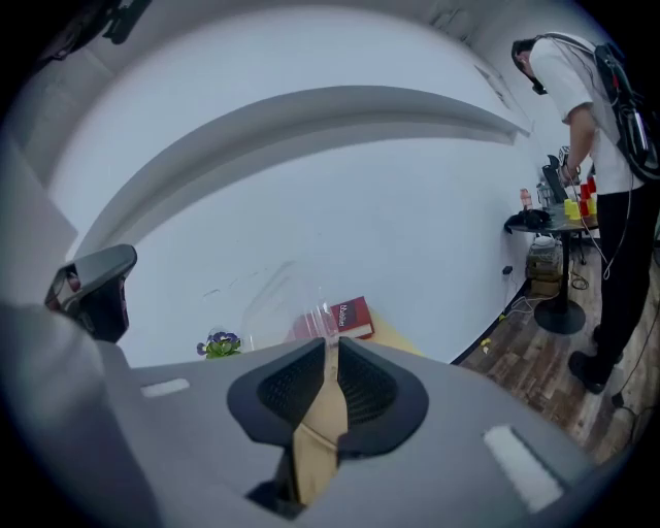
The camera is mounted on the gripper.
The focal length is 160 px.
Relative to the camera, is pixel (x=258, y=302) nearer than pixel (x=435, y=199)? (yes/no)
yes
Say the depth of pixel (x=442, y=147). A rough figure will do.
0.60m
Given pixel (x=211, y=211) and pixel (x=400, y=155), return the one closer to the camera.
pixel (x=211, y=211)
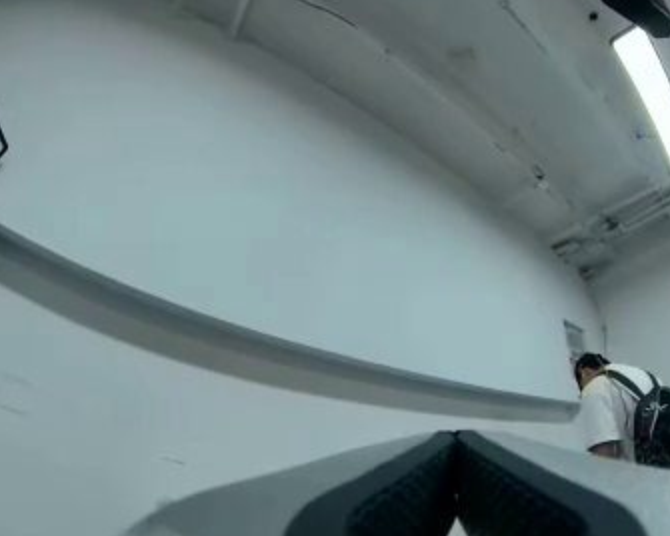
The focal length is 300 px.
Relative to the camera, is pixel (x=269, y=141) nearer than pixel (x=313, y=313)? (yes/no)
no
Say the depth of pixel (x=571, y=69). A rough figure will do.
1.37m
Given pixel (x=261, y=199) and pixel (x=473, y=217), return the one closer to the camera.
pixel (x=261, y=199)
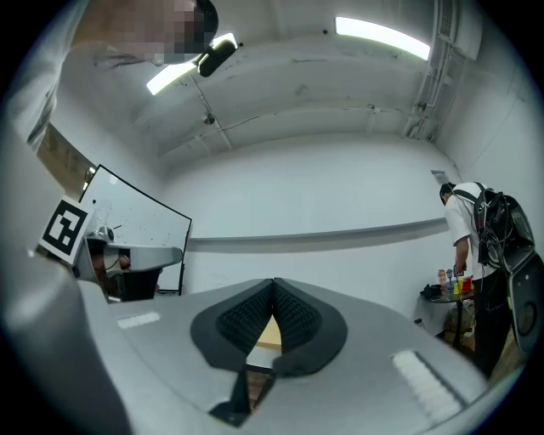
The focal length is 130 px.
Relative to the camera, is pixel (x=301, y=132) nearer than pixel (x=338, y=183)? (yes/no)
no
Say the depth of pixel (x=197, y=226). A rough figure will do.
1.50m
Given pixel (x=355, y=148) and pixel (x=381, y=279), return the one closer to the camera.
pixel (x=381, y=279)
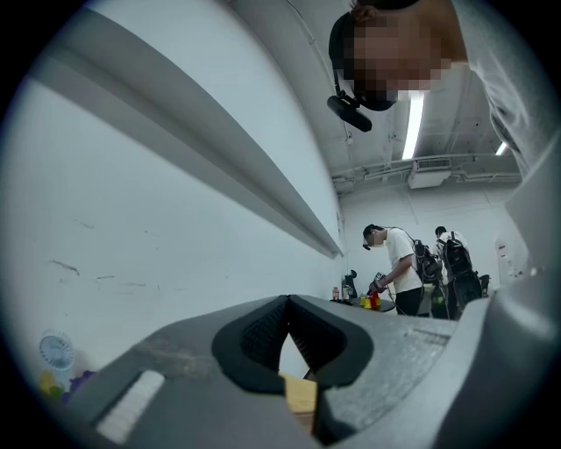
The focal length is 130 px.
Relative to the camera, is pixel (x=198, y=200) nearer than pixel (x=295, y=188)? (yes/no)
yes
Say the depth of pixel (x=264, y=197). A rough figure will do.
0.70m
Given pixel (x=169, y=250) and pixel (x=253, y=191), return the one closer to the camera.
pixel (x=169, y=250)
